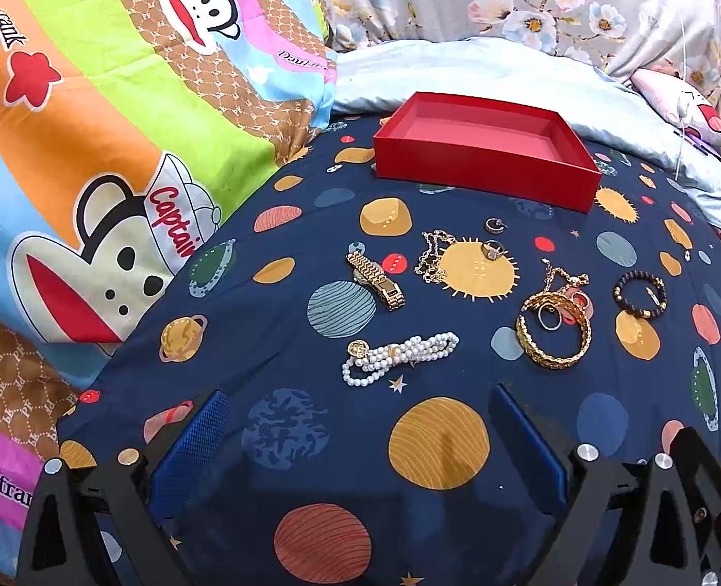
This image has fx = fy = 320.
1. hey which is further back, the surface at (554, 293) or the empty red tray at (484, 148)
The empty red tray at (484, 148).
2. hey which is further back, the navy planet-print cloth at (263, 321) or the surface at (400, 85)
The surface at (400, 85).
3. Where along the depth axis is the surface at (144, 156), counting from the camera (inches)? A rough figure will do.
Around 9 in.
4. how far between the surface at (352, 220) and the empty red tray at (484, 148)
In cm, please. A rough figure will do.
Around 15 cm.
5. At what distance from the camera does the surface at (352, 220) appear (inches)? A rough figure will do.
Around 11 in.
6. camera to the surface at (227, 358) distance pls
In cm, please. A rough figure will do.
Around 20 cm.
